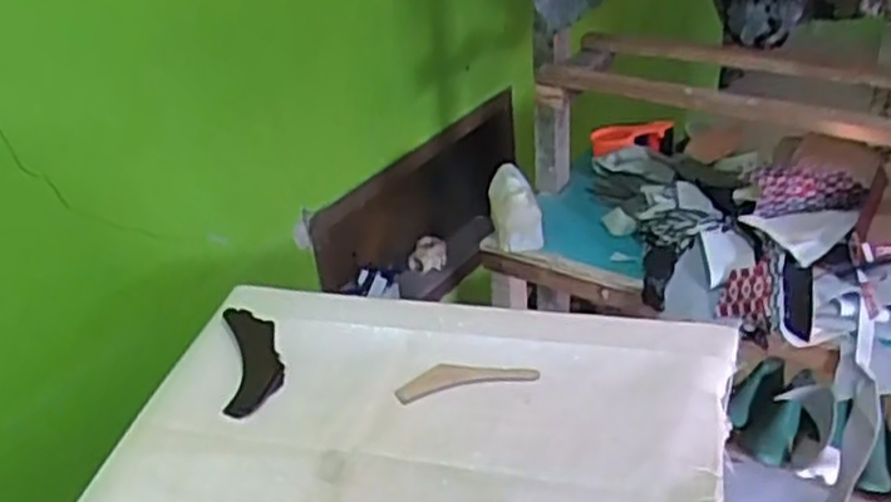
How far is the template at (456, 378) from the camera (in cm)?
93.4
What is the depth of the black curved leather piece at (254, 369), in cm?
98.6
